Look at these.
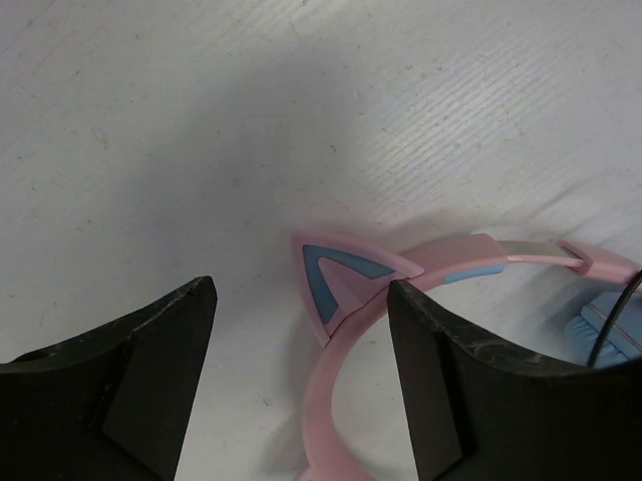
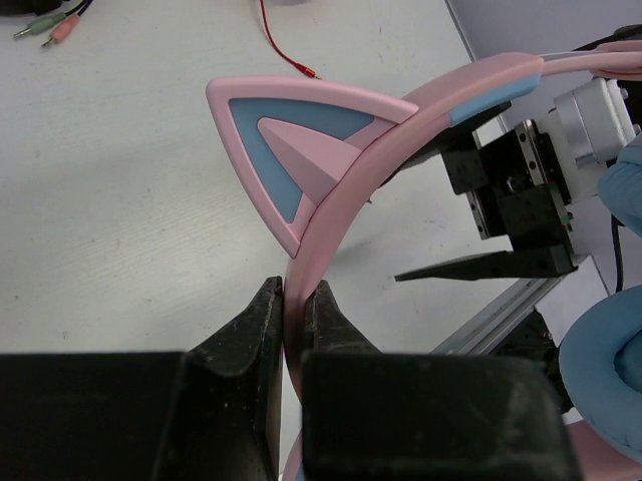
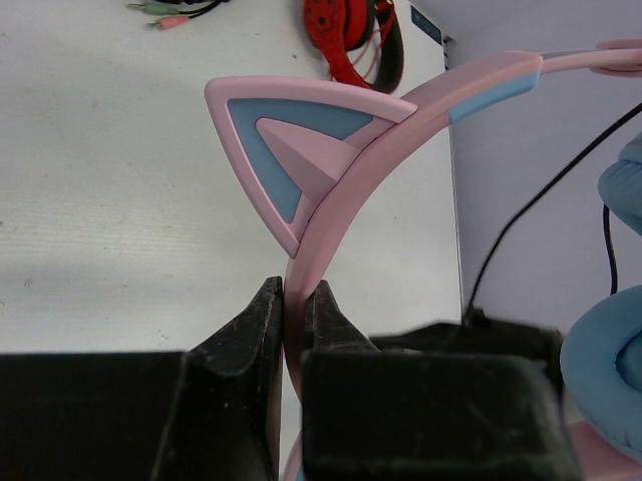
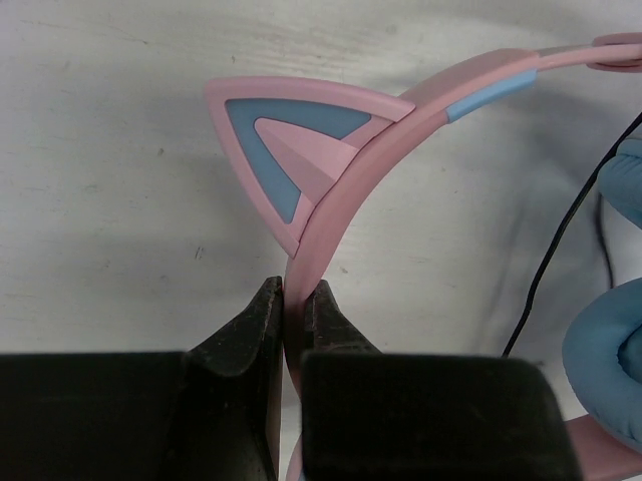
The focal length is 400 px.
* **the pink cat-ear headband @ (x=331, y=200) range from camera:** 10.9 cm
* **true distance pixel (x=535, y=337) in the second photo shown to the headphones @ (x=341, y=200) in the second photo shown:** 56.9 cm
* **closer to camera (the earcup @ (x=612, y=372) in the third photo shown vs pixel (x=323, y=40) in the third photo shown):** the earcup @ (x=612, y=372) in the third photo shown
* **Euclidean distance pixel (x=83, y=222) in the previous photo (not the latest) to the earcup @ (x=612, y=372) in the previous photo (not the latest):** 34.3 cm
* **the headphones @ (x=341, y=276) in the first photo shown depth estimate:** 16.7 cm
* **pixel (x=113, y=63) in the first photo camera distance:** 14.1 cm
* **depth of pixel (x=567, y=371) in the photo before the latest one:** 16.9 cm
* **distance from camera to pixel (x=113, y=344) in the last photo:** 18.1 cm
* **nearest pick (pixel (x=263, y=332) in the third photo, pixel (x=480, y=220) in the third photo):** pixel (x=263, y=332) in the third photo
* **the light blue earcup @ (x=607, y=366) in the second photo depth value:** 15.6 cm
